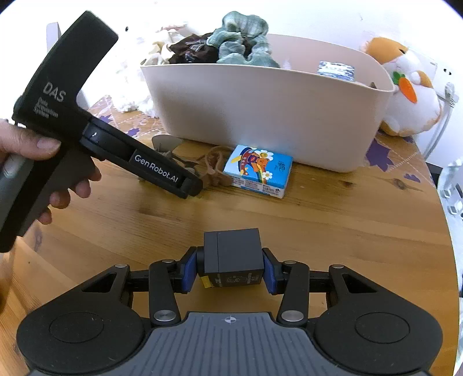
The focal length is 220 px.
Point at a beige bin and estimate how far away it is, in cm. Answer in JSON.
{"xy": [298, 112], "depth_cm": 18.6}
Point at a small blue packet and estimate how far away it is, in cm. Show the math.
Pixel: (257, 170)
Opposite edges: (227, 161), (287, 177)
Size in pixels = √((287 − 227)² + (177 − 161)²) = 62 px
Physical size ≈ 6.7 cm
Distance from the camera = focal length × physical size ÷ size in pixels = 220 × 6.7 ÷ 62 = 23.8 cm
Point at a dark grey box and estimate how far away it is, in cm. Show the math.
Pixel: (233, 260)
Opposite edges: (204, 260), (262, 255)
Size in pixels = √((262 − 204)² + (260 − 255)²) = 58 px
Physical size ≈ 3.3 cm
Distance from the camera = focal length × physical size ÷ size in pixels = 220 × 3.3 ÷ 58 = 12.5 cm
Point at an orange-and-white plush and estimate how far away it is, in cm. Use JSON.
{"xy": [405, 120], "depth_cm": 24.2}
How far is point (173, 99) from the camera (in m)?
0.232
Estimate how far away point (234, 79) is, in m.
0.178
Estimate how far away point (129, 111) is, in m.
0.387
